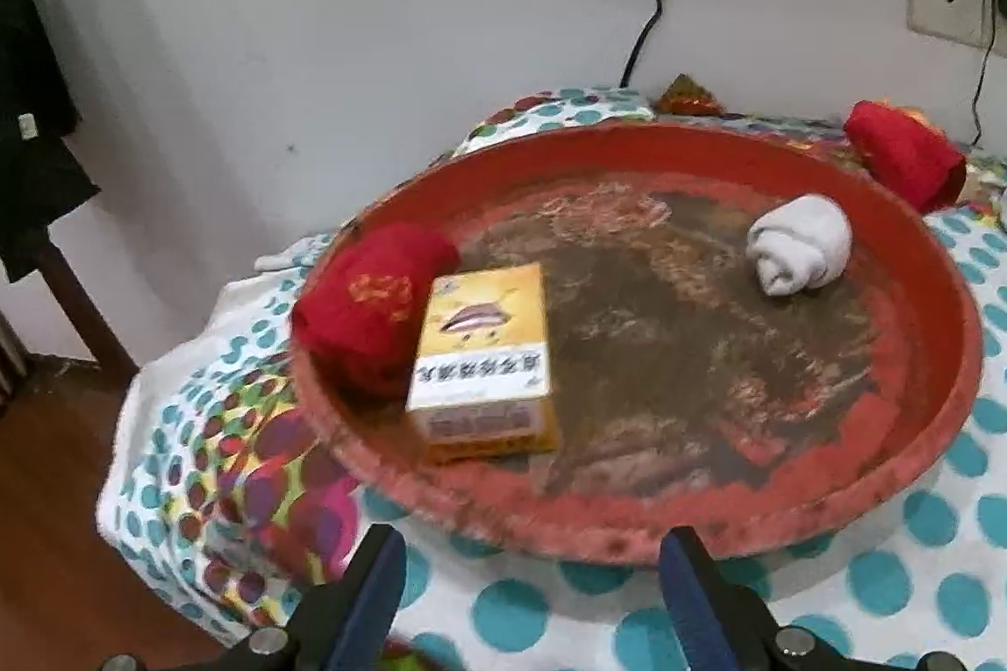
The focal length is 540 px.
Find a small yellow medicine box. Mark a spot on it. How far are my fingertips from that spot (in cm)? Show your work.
Where the fingertips would meet: at (529, 529), depth ≈ 13.1 cm
Small yellow medicine box: at (483, 388), depth ≈ 18.9 cm
Forward = object depth - fingertip depth = 18.9 - 13.1 = 5.8 cm
Right of the fingertips ≈ -1.6 cm
Down from the fingertips ≈ -3.5 cm
Straight-line distance = √(forward² + right² + down²) = √(5.8² + (-1.6)² + (-3.5)²) = 7.0 cm
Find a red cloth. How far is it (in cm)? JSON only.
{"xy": [361, 317], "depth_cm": 20.4}
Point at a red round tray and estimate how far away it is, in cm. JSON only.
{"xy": [751, 419], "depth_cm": 19.9}
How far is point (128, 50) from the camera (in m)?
0.546
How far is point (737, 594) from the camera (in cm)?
8.6
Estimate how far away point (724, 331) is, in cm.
23.7
